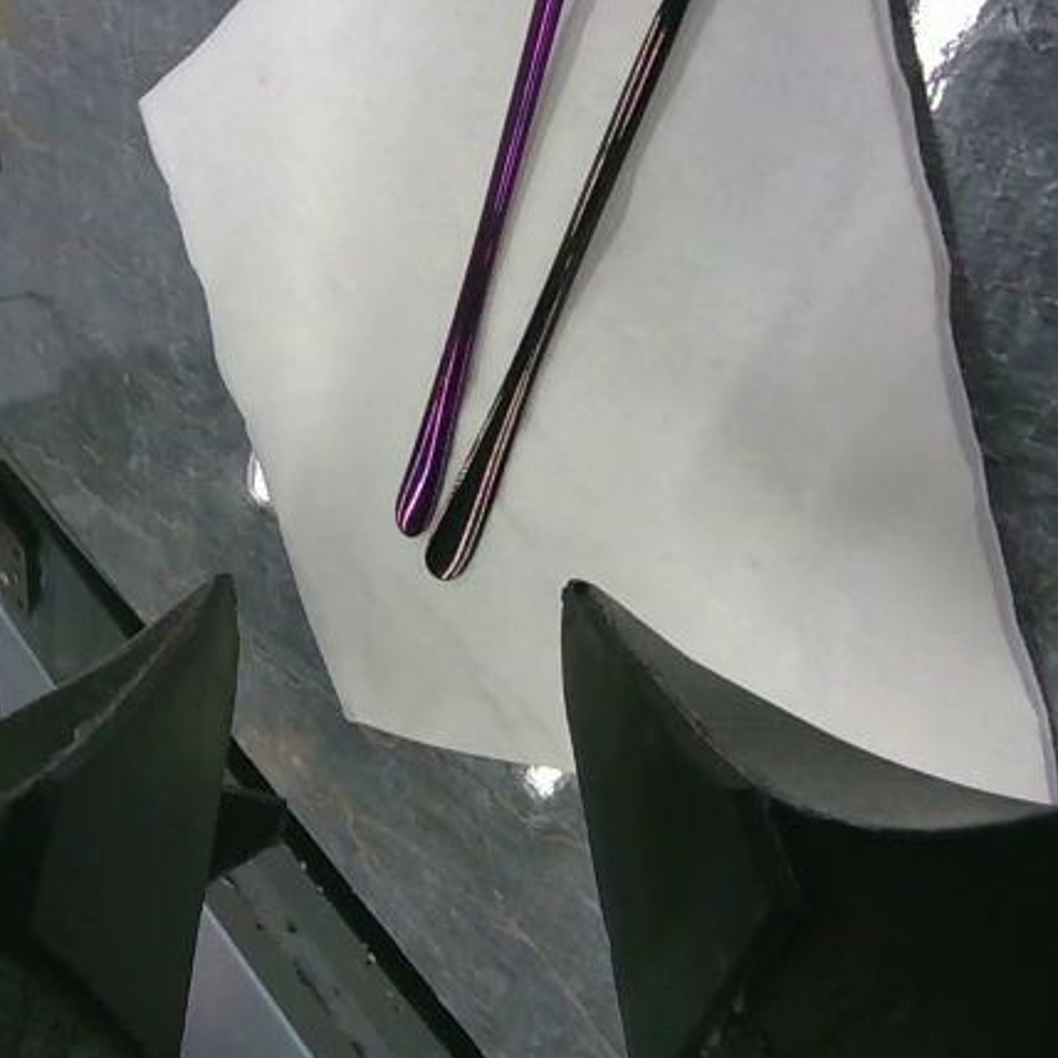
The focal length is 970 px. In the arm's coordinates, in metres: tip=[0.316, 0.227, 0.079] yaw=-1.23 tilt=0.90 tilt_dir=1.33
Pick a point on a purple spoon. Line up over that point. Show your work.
Purple spoon: pixel (423, 478)
Spot straight below the gripper: (643, 483)
Error right in the image ≈ -0.060 m
Error up in the image ≈ -0.018 m
Image right, in the arm's axes = (cos(yaw), sin(yaw)) = (cos(-1.23), sin(-1.23)) = (0.334, -0.942)
Image up, in the arm's axes = (-sin(yaw), cos(yaw)) = (0.942, 0.334)
Move = error right * image right + error up * image up = -0.060 * (0.334, -0.942) + (-0.018) * (0.942, 0.334) = (-0.037, 0.051) m
Goal = tip + move = (0.316, 0.227) + (-0.037, 0.051) = (0.279, 0.278) m
Length of the move = sqrt((-0.037)^2 + 0.051^2) = 0.063 m
Already lined up (within 0.02 m)? 0.063 >= 0.02, so no
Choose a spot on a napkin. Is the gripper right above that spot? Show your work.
Napkin: pixel (747, 458)
Spot straight below the gripper: (643, 483)
Error right in the image ≈ 0.021 m
Error up in the image ≈ 0.012 m
Image right, in the arm's axes = (cos(yaw), sin(yaw)) = (cos(-1.23), sin(-1.23)) = (0.334, -0.942)
Image up, in the arm's axes = (-sin(yaw), cos(yaw)) = (0.942, 0.334)
Move = error right * image right + error up * image up = 0.021 * (0.334, -0.942) + 0.012 * (0.942, 0.334) = (0.018, -0.016) m
Goal = tip + move = (0.316, 0.227) + (0.018, -0.016) = (0.334, 0.211) m
Length of the move = sqrt(0.018^2 + (-0.016)^2) = 0.024 m
Lined up (within 0.02 m)? 0.024 >= 0.02, so no
